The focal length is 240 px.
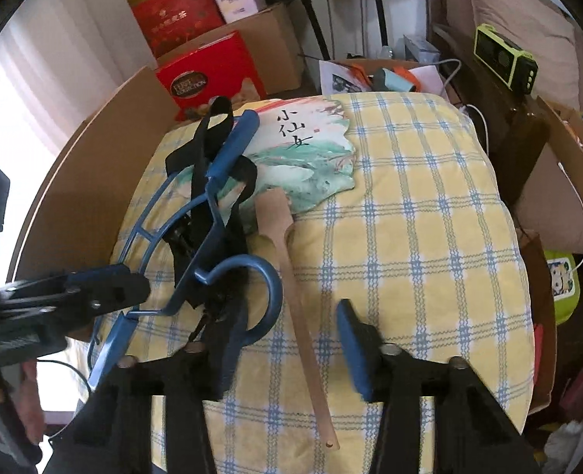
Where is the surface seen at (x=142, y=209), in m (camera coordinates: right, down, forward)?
(-0.179, -0.034, 0.245)

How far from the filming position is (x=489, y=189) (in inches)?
5.53

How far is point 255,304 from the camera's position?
15.4 cm

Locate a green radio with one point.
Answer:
[505,60]

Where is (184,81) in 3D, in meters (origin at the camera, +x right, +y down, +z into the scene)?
(-0.277, -0.405, 0.479)

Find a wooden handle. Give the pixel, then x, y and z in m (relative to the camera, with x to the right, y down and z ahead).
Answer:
(298, 305), at (0.004, 0.043, 0.147)

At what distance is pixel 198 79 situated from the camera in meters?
0.48

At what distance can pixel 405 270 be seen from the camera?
0.14 metres

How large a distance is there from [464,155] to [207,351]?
0.23 metres

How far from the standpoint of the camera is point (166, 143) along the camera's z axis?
0.986 ft

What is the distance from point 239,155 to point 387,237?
0.15m

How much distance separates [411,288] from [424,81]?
63.2cm

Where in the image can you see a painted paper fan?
(309, 153)

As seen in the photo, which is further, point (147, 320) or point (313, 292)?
point (147, 320)

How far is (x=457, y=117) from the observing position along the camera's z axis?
0.608ft

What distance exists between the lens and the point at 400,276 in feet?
0.45

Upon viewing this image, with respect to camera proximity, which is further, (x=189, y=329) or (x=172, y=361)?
(x=189, y=329)

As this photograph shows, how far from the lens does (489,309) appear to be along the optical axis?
0.11m

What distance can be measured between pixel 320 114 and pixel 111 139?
0.26 metres

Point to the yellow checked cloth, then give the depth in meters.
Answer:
(414, 231), 0.148 meters

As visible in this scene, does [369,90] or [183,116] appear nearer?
[369,90]
